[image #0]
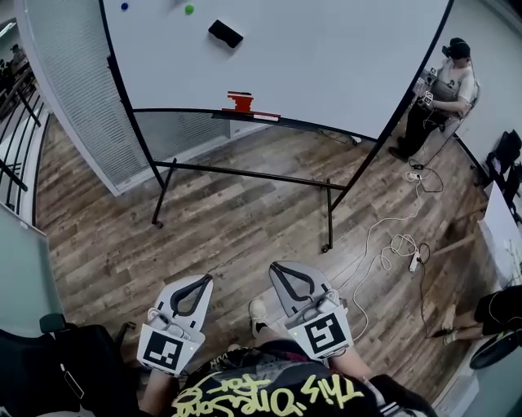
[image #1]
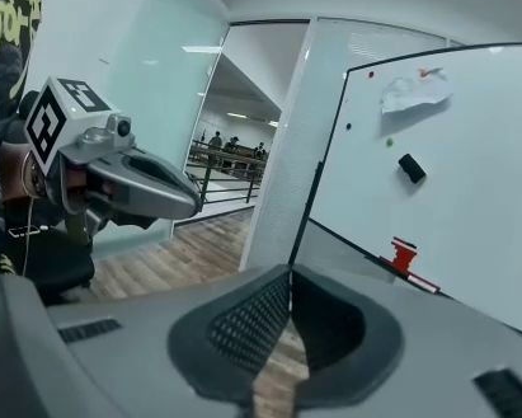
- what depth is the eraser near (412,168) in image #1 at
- 19.2 inches
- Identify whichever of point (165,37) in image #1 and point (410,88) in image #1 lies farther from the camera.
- point (165,37) in image #1
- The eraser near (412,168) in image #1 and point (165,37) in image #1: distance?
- 67.7 inches
